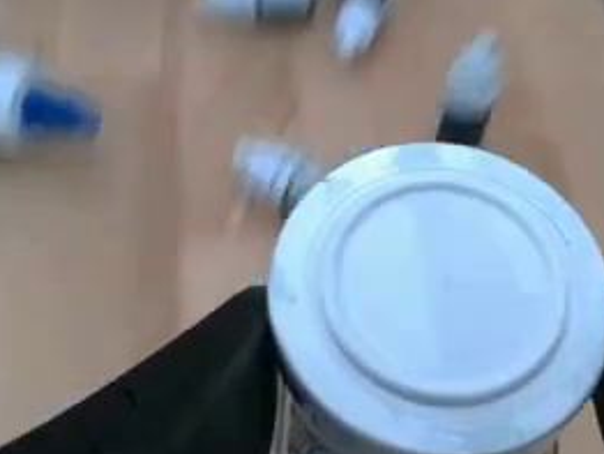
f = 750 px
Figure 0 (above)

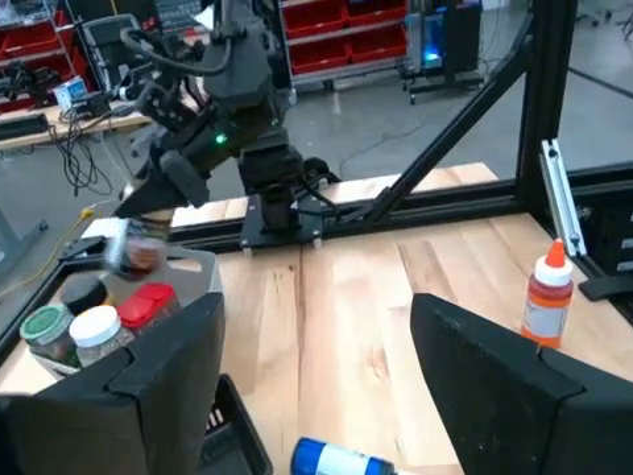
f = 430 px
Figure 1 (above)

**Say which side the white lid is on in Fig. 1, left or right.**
Left

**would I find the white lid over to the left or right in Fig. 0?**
Right

